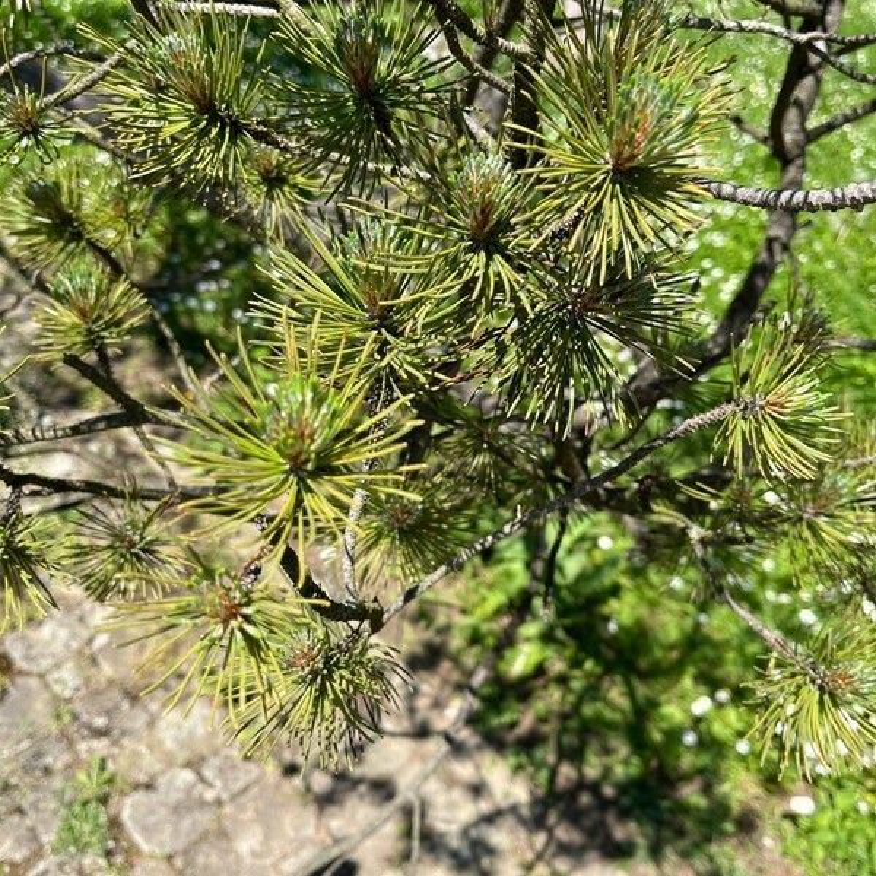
(1) Please work out how wide the pine sprig located at (291, 440) is. [centimeters] Just the number.
Solution: 8.9
(2) I want the one farther from the camera, the pine sprig located at (291, 440) or the horizontal branch located at (559, 502).
Solution: horizontal branch
(3) What does the small stone located at (168, 813) measure across (centimeters)? Just the number.
Solution: 8.1
(4) From where this photo was taken, how far away is the small stone located at (168, 813) (centimeters)? Just the number.
Solution: 106.9
